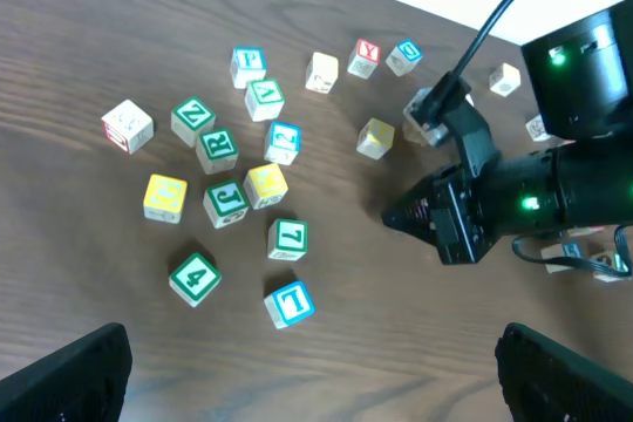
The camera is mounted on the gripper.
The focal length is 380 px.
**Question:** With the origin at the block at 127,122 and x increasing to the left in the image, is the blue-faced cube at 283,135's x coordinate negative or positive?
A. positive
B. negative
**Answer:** B.

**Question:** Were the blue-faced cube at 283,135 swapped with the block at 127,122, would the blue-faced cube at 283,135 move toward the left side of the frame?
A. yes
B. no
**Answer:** A.

